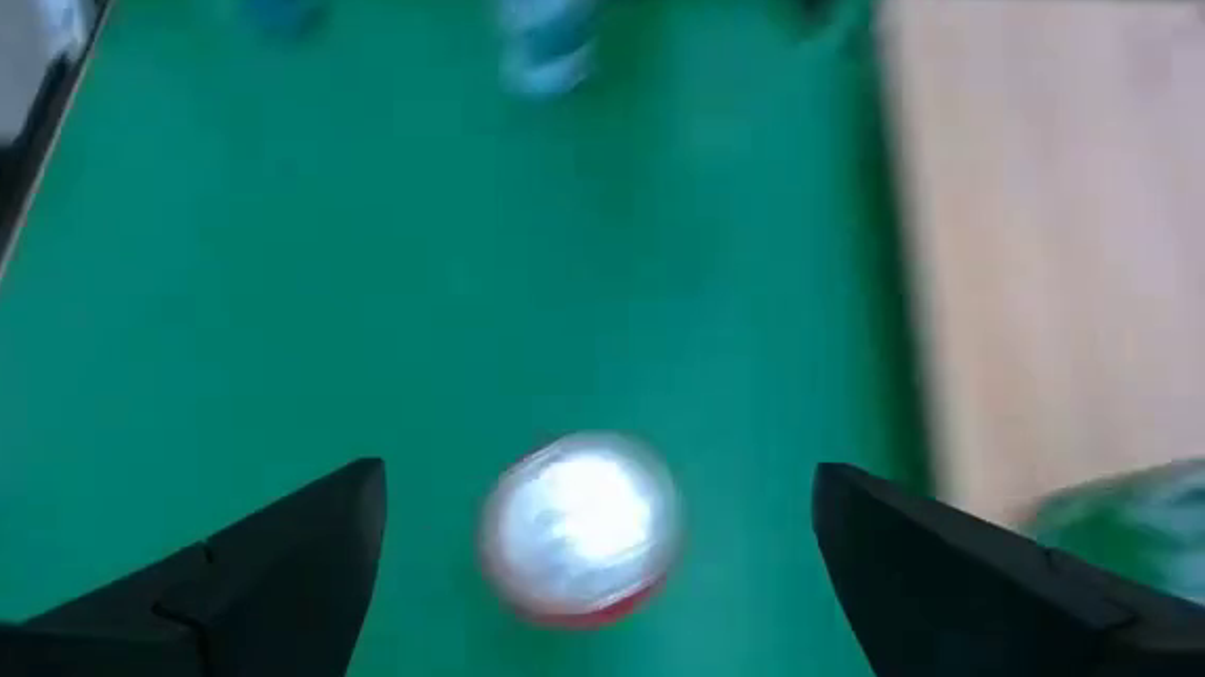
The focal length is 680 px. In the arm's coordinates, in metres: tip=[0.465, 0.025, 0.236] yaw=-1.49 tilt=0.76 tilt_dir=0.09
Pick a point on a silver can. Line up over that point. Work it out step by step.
Silver can: pixel (581, 520)
Where the gripper would land: (581, 560)
Error right in the image: about 0.000 m
Error up in the image: about 0.011 m
Image right, in the arm's axes = (cos(yaw), sin(yaw)) = (cos(-1.49), sin(-1.49)) = (0.081, -0.997)
Image up, in the arm's axes = (-sin(yaw), cos(yaw)) = (0.997, 0.081)
Move = error right * image right + error up * image up = 0.000 * (0.081, -0.997) + 0.011 * (0.997, 0.081) = (0.011, 0.001) m
New position = tip + move = (0.465, 0.025) + (0.011, 0.001) = (0.476, 0.026) m
Distance to move = sqrt(0.011^2 + 0.001^2) = 0.011 m
Lined up to begin with (within 0.02 m)? 0.011 < 0.02, so yes
